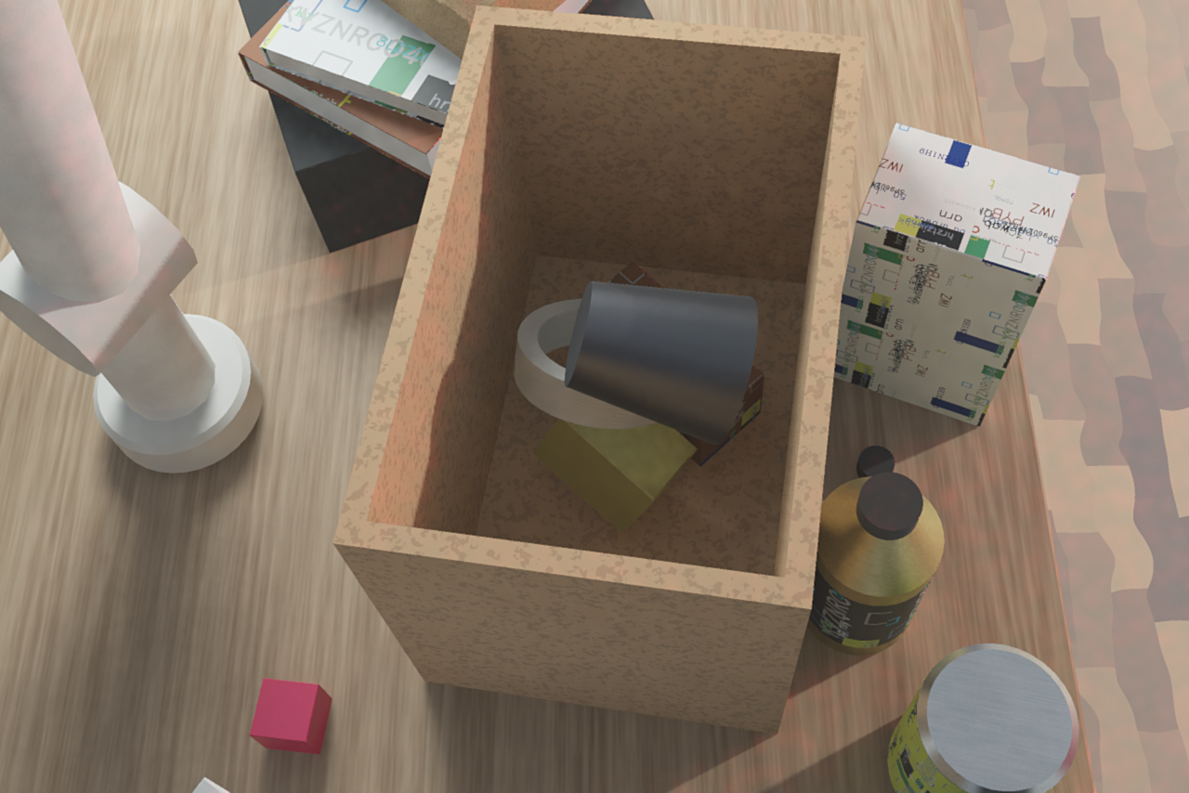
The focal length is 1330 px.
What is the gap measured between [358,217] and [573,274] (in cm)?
14.6

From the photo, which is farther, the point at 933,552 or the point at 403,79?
the point at 403,79

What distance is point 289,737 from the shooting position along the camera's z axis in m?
0.713

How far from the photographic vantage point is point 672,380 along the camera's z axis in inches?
25.19

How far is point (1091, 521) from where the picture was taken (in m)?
1.428

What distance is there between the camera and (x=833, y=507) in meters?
0.667

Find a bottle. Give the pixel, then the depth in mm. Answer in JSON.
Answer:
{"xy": [872, 562], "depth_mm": 646}

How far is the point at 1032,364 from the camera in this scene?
1.518 metres

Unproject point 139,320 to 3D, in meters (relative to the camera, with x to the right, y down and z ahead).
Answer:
(-0.240, -0.040, 0.704)

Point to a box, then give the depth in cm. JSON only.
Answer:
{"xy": [947, 270], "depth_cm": 68.3}

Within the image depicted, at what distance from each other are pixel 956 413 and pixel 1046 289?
831 millimetres

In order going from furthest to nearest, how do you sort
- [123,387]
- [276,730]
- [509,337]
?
1. [509,337]
2. [123,387]
3. [276,730]

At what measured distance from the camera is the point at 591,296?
2.118 feet

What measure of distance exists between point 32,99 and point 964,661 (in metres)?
0.472

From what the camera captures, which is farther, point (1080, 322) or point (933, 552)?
point (1080, 322)

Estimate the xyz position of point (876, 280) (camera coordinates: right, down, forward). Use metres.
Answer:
(0.152, -0.062, 0.717)

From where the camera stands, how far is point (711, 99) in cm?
71.0

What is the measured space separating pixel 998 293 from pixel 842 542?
0.153 m

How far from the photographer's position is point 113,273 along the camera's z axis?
2.157ft
